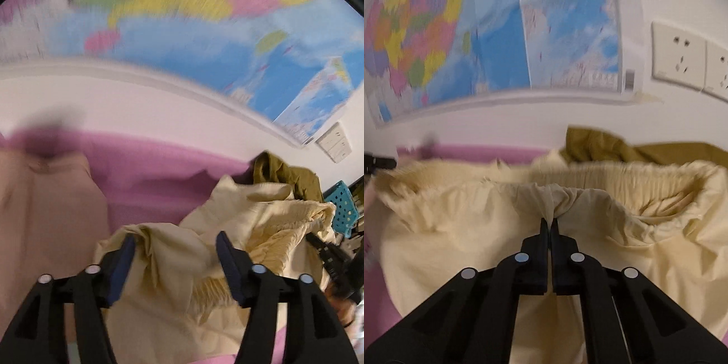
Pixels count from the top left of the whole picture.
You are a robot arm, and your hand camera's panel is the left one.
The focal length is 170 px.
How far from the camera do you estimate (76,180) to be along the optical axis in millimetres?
187

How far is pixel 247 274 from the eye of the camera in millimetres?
71

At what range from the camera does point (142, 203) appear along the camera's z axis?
258 mm

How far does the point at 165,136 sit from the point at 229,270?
0.718 feet

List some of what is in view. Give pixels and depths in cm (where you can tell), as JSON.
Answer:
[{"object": "tan garment", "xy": [20, 224]}, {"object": "elastic waistband", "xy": [277, 246]}, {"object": "blue perforated basket", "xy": [343, 207]}, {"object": "pink cloth", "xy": [152, 179], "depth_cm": 28.6}]

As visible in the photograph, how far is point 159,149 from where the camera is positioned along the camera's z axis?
0.27m

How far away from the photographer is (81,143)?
212mm

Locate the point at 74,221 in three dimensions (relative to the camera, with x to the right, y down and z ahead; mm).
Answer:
(-118, 42, 160)

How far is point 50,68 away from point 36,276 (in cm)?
22.6

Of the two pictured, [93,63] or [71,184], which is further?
[71,184]

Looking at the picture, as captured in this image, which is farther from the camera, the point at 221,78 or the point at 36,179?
the point at 221,78

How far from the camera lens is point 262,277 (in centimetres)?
6.4

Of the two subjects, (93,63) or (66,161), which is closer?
(93,63)

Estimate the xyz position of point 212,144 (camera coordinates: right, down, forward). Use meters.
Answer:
(0.053, -0.065, 0.294)

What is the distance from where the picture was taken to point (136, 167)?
10.50 inches

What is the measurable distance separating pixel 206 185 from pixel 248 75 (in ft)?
0.71

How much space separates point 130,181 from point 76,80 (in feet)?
0.58

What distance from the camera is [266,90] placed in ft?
0.71
